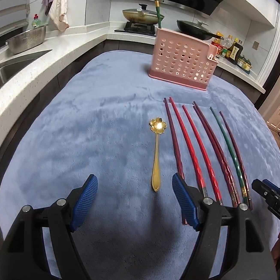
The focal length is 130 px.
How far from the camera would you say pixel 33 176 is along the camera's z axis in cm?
13.0

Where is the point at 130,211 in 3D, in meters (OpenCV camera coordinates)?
(-0.011, 0.082, 0.137)

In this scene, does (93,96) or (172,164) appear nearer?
(172,164)

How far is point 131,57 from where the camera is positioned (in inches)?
17.10

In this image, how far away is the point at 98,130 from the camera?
19.3 cm

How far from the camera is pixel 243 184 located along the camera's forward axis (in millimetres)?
174

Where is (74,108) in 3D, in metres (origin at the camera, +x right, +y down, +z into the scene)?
(-0.118, -0.057, 0.216)

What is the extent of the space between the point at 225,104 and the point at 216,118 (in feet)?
0.356

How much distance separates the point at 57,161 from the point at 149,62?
437 mm

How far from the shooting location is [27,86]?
0.590 ft

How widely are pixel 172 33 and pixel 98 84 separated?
8.65 inches

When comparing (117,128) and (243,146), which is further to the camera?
(243,146)

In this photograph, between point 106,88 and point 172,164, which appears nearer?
point 172,164

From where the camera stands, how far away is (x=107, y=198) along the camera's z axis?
141 mm

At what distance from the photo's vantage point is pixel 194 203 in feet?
0.240

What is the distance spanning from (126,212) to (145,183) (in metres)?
0.044

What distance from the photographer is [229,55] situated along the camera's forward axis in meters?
0.849

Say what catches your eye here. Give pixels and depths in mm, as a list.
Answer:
- gold flower spoon [156,155]: 187 mm
- blue-clothed tabletop [95,120]: 204 mm
- pink perforated holder [183,60]: 288 mm
